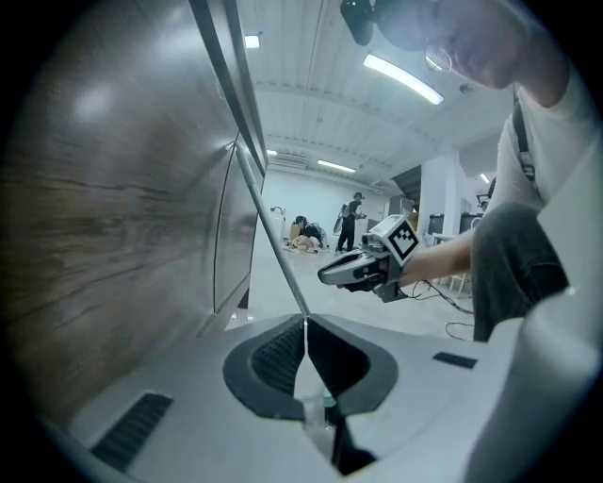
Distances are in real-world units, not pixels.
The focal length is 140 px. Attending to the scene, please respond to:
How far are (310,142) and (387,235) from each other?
424.0 centimetres

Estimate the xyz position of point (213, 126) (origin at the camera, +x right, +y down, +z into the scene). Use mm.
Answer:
(-147, -186, 174)

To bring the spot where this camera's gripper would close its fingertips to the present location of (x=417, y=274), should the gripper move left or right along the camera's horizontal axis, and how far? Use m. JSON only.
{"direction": "right", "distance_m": 0.221}

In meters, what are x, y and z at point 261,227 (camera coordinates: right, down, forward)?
(-0.593, -0.178, 1.987)

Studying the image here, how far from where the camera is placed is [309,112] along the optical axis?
94.59 inches

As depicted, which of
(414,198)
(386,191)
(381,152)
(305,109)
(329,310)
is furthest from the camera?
(386,191)

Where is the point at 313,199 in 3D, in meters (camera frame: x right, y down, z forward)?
(0.369, -1.449, 4.944)

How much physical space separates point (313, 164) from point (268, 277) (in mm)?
4451

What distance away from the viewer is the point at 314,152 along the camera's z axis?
3.595m

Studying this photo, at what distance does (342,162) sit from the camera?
3988 millimetres

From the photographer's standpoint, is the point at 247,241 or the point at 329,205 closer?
the point at 247,241

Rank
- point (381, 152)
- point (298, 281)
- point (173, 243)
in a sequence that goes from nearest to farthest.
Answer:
point (173, 243), point (298, 281), point (381, 152)

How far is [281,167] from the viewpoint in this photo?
14.929 feet

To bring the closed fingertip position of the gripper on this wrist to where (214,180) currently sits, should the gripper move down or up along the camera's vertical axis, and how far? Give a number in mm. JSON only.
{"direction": "up", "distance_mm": 164}

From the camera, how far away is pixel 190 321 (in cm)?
18.7

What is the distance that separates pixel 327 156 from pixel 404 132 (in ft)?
7.468

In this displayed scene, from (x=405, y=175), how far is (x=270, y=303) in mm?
4879

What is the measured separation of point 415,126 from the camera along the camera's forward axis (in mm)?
1961

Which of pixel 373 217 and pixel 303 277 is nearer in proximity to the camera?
pixel 303 277

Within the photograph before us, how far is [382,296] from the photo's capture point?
249 millimetres

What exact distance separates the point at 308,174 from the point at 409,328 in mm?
5006

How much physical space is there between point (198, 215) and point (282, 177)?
16.732 feet

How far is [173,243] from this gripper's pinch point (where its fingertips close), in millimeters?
187

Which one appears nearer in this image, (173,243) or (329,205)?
(173,243)

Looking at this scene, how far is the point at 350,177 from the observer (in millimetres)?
4838

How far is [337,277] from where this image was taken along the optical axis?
249mm

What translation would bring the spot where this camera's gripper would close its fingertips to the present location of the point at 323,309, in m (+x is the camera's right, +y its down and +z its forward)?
(0.121, 0.382, 0.722)
